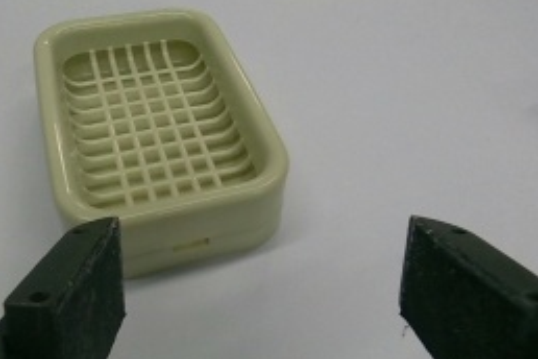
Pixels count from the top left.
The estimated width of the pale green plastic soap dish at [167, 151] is 8.3 centimeters.
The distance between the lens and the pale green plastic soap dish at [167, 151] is 18.7 centimeters.
